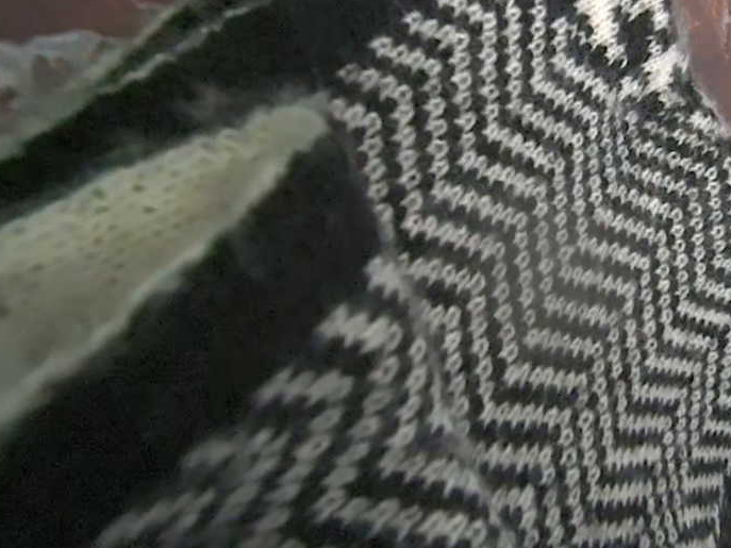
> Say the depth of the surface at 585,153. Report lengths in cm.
17.3 centimeters from the camera.
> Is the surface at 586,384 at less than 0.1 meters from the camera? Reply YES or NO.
NO
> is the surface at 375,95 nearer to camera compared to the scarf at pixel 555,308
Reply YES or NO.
YES
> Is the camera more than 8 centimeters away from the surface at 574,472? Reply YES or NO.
YES
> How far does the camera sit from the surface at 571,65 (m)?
It's 0.167 meters away.
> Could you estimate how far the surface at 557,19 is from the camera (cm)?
The camera is 16.4 centimeters from the surface at 557,19.
